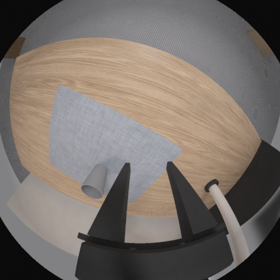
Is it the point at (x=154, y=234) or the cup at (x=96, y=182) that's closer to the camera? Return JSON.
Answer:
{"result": "cup at (x=96, y=182)"}
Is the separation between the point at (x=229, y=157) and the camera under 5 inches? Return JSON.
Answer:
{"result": false}
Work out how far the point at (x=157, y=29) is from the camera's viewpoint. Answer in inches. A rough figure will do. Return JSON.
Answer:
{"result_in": 20}
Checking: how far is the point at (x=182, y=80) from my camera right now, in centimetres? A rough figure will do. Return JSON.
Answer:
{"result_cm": 22}
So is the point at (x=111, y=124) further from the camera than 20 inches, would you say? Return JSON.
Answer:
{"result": false}
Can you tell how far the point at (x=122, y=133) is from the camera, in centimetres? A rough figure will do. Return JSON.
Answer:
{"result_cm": 28}
